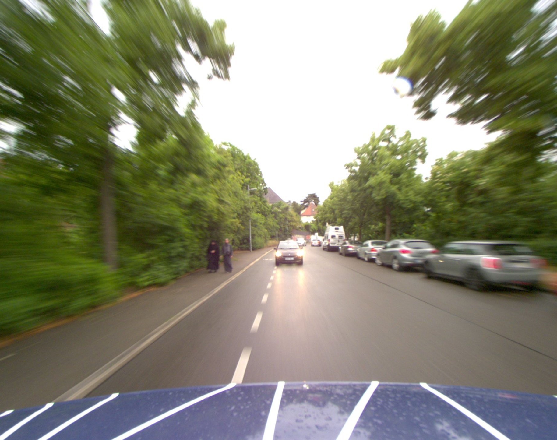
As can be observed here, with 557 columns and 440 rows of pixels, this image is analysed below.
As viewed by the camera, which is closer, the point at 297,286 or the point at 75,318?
the point at 75,318

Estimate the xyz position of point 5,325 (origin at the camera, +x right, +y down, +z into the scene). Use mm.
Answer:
(-3664, 1417, 3661)

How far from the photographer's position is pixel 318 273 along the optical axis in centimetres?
1260

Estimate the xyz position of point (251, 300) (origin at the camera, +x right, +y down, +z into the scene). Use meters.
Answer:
(-0.73, 2.22, 7.45)

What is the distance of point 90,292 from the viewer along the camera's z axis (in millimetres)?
5795

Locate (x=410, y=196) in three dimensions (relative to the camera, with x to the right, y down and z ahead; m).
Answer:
(8.92, -1.50, 18.69)

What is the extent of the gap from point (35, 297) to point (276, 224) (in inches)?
1968

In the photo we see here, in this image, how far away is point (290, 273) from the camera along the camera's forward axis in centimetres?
1284

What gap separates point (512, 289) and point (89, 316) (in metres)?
10.1

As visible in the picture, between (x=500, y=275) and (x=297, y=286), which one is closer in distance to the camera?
(x=500, y=275)

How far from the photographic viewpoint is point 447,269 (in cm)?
877

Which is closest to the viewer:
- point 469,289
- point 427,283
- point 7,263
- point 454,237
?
point 7,263

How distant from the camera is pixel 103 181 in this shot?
293 inches

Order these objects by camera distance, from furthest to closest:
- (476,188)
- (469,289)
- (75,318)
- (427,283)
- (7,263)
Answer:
(476,188), (427,283), (469,289), (75,318), (7,263)

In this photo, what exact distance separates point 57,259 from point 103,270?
251 cm

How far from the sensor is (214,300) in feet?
25.2

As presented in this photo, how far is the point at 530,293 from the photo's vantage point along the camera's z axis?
24.1ft

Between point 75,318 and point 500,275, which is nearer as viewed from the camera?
point 75,318

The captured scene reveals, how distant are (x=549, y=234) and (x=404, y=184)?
26.5 feet

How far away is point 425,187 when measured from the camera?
1879cm

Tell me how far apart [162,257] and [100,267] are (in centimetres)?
184

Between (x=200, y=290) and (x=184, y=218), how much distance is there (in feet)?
10.4

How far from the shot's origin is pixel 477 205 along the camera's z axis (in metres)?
17.3
